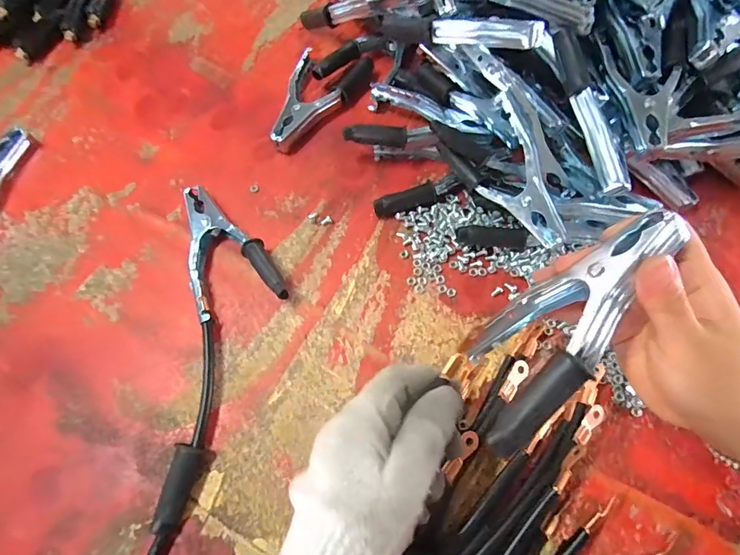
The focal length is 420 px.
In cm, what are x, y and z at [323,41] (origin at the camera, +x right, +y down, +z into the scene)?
(-5.6, -28.6, 51.1)

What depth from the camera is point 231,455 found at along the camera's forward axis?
33.8 cm

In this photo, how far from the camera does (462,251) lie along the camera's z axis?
39.3 centimetres

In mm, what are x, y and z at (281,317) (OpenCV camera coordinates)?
(-79, 36, 379)

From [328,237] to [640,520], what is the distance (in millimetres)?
344

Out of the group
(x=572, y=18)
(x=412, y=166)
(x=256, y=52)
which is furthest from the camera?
(x=256, y=52)

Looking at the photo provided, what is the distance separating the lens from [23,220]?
43.0cm

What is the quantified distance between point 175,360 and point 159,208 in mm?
159

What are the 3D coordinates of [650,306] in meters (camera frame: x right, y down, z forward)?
(0.141, 0.015, 0.205)

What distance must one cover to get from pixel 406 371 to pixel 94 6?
59.5 cm

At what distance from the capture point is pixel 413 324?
1.226 feet

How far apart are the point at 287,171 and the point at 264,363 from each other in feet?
0.66

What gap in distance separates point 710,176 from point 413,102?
31.1 centimetres

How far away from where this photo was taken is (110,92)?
19.42 inches

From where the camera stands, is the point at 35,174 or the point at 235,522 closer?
the point at 235,522

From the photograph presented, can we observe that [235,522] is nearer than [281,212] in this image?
Yes

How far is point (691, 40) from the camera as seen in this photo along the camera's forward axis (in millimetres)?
361

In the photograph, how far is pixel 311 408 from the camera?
34.9 cm

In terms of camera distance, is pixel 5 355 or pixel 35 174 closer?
pixel 5 355

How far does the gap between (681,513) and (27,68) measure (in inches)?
31.14

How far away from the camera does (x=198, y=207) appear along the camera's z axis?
408 millimetres

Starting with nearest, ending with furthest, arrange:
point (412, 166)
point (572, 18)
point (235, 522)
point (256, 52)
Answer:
point (235, 522)
point (572, 18)
point (412, 166)
point (256, 52)

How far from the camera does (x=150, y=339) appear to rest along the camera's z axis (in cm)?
38.1
